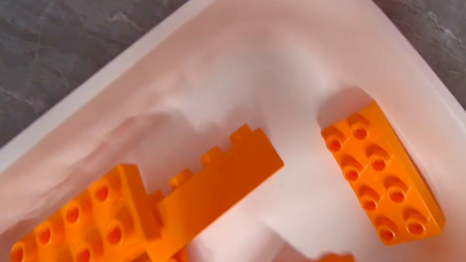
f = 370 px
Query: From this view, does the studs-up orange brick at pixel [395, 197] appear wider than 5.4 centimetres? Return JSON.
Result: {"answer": false}
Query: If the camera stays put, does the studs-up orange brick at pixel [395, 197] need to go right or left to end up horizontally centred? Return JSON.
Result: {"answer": "left"}
